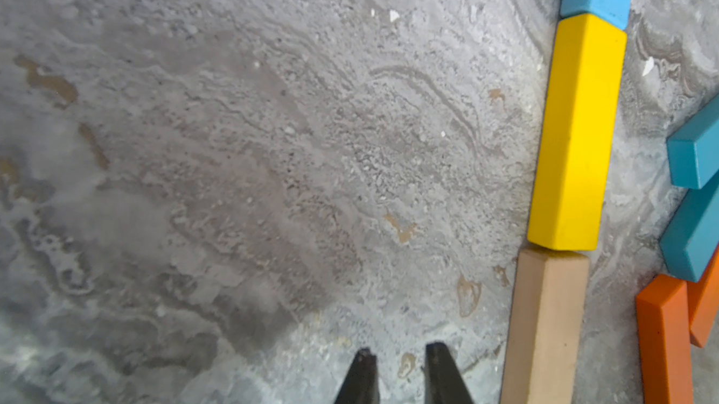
Find the gripper displacement, left-right and up-down in the camera view, that aligns it with the yellow block @ (x=588, y=40).
A. right 74 mm / down 61 mm B. left 74 mm / down 61 mm C. right 74 mm / up 61 mm D. left 74 mm / up 61 mm
C
What lateral offset separates the orange block @ (x=664, y=298) from the gripper's fingertips?
A. right 146 mm B. left 146 mm
A
Work out how far the yellow block @ (x=588, y=40) is from the camera's viewpoint.
A. 247 mm B. 731 mm C. 425 mm D. 144 mm
D
What's the along-axis gap between the gripper tips and the orange block @ (x=664, y=298)?
A. 146 mm B. 83 mm
B
